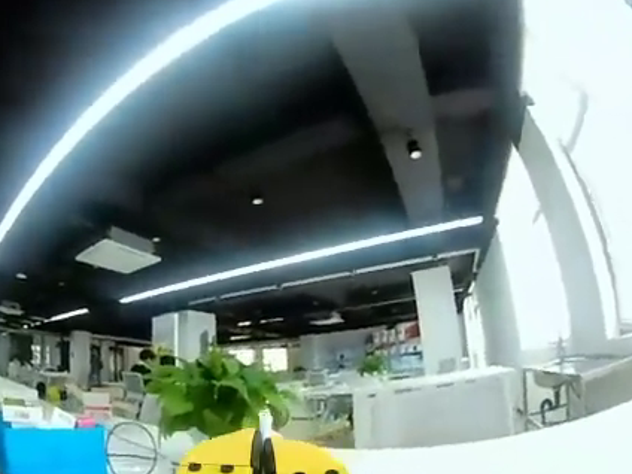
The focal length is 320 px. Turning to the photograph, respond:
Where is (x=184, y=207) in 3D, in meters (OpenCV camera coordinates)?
(-1.377, -0.337, 3.138)

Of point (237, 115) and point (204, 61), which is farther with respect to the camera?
point (237, 115)

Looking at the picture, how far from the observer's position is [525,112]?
1980mm

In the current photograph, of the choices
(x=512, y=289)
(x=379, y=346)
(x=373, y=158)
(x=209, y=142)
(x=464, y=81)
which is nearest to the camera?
(x=464, y=81)

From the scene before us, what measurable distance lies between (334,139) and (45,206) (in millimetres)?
3149

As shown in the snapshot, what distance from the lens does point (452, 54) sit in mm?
1842

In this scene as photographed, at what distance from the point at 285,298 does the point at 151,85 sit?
377.6 cm

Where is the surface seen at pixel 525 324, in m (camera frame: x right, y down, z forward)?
(2.420, 0.870, 2.929)

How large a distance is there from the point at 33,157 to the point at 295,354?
4.40 m

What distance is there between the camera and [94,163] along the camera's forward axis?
7.574 ft

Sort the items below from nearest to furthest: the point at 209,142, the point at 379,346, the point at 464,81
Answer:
the point at 464,81
the point at 209,142
the point at 379,346

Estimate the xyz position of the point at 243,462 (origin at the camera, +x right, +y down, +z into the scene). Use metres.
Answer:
(-0.018, 0.058, 0.065)

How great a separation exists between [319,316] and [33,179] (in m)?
4.33

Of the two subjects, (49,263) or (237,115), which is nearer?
(237,115)

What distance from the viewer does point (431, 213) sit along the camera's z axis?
11.802 feet

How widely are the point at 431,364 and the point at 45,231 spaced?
18.921 ft

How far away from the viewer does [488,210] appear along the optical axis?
368.0cm

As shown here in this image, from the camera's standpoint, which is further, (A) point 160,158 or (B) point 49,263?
(B) point 49,263

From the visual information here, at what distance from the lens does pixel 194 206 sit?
10.296 ft

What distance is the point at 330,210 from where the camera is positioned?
11.376 ft

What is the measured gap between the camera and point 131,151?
2316 millimetres

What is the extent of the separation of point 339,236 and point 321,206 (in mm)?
699

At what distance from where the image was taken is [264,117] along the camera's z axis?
2287 mm
